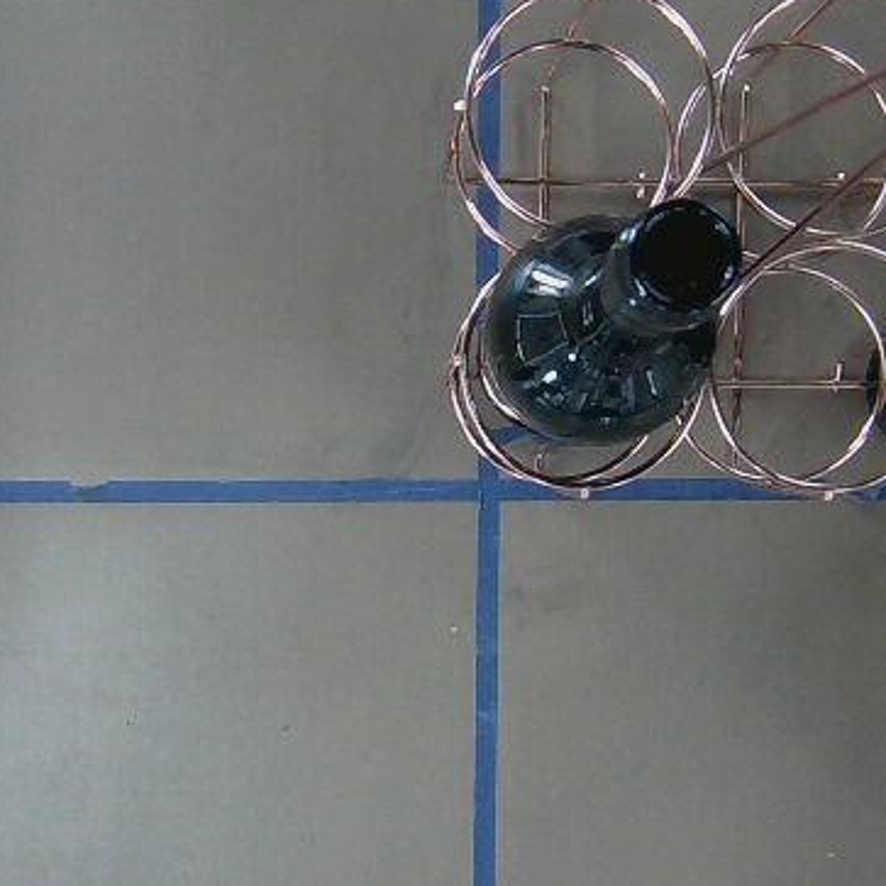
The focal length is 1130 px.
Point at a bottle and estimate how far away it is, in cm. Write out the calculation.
Location: (628, 369)
Opposite edges: (500, 278), (711, 350)
Apparent size = √((711 - 500)² + (350 - 278)²) = 223 px
Physical size ≈ 6.7 cm
Depth = focal length × physical size / apparent size = 1130 × 6.7 / 223 = 34.0 cm
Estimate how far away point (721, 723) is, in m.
0.516
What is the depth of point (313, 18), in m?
0.495
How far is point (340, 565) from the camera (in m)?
0.513
